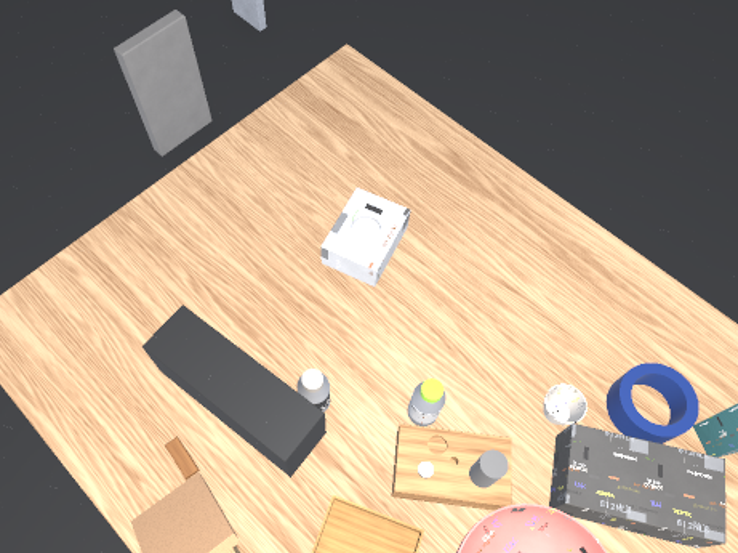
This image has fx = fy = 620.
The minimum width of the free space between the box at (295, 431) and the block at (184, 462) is 5.7 cm.
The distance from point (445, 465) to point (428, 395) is 10.3 cm.
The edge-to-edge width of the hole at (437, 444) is 2.7 cm.
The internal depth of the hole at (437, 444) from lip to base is 0.6 cm.
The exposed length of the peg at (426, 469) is 0.8 cm.
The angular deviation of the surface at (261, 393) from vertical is 90 degrees.
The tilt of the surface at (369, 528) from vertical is 90 degrees.
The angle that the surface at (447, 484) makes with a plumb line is 90 degrees.
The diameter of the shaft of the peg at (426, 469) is 2.1 cm.
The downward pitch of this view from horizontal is 61 degrees.
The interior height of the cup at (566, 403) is 3.9 cm.
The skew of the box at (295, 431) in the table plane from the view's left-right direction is 36 degrees.
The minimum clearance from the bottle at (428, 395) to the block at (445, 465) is 1.3 cm.
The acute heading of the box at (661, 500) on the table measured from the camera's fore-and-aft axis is 82 degrees.
